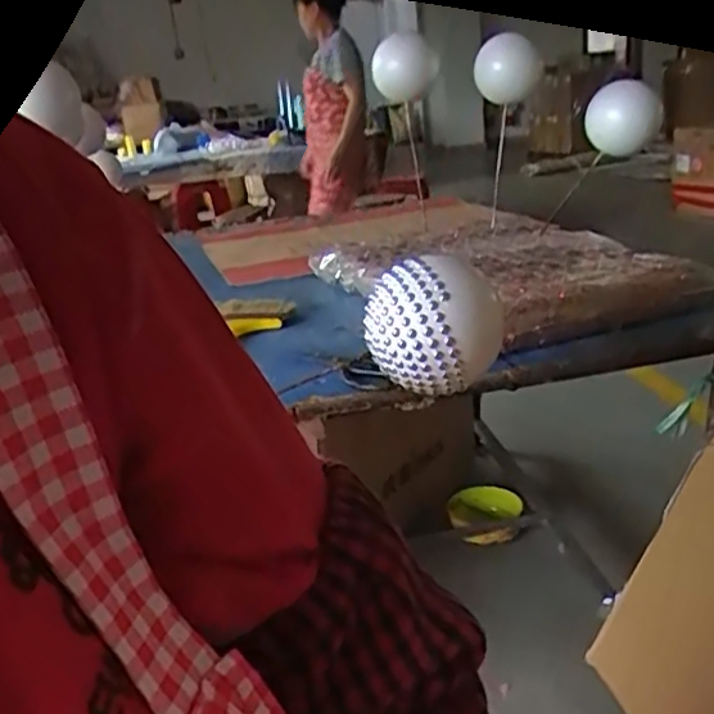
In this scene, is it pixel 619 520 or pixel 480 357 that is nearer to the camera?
pixel 480 357

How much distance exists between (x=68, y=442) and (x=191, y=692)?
0.212 feet

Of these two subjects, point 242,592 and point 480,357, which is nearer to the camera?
point 242,592

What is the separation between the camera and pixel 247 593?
0.21m

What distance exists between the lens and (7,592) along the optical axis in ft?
0.48

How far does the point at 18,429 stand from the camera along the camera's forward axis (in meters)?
0.16

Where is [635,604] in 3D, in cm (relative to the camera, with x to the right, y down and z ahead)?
(34.8, 30.9, 92.7)

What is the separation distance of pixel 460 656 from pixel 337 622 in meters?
0.06

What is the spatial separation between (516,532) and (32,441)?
1581 mm

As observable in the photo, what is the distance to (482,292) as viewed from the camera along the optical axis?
24.09 inches

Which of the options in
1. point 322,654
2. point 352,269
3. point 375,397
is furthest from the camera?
point 352,269

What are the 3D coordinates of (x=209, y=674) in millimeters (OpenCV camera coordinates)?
(-36, 77, 179)

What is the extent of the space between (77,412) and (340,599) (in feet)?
0.36

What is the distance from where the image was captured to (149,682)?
0.17 meters

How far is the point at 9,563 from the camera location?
15.0cm

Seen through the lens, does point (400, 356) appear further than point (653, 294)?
No

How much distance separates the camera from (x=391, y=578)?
24.8cm

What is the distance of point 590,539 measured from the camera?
5.418 ft

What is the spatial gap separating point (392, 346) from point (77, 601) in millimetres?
453

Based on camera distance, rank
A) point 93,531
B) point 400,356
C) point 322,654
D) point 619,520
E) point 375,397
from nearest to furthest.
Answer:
point 93,531 → point 322,654 → point 400,356 → point 375,397 → point 619,520

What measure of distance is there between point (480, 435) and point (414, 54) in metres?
1.10

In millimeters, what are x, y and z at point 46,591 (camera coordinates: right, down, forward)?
(-64, 48, 153)

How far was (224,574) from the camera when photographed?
0.21m
